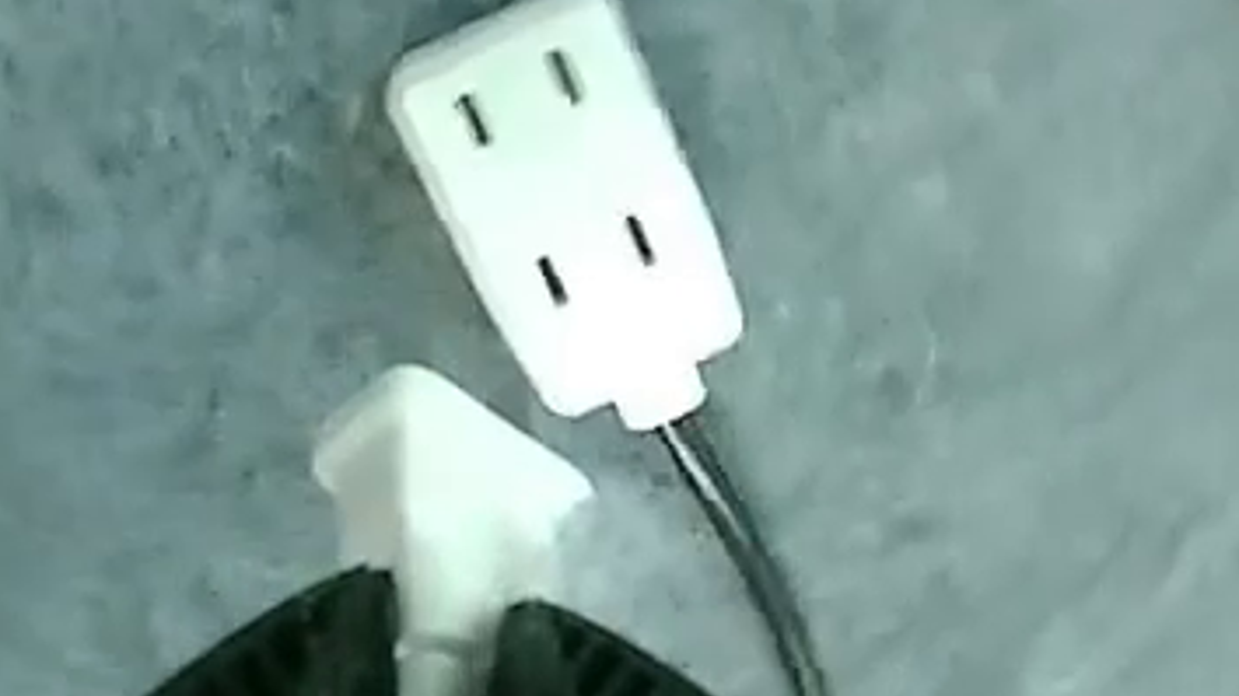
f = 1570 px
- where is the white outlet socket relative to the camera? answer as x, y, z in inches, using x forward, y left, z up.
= (7.5, -0.1, 0.6)
